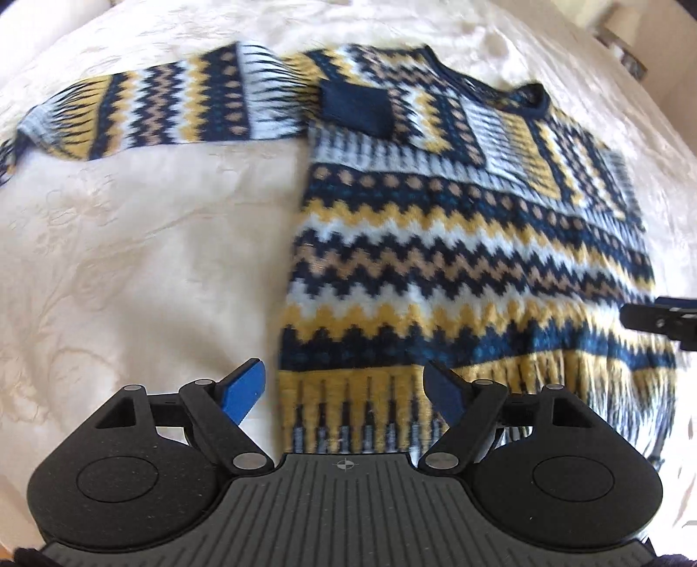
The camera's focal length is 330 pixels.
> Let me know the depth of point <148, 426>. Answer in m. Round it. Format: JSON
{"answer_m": 0.07}
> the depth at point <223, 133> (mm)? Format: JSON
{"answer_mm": 214}
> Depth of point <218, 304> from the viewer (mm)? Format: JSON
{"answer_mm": 165}
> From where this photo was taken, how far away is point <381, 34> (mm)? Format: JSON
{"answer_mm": 325}
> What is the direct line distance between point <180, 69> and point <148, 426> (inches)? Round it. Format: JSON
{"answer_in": 12}
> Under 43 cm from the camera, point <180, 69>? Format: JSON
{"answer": true}
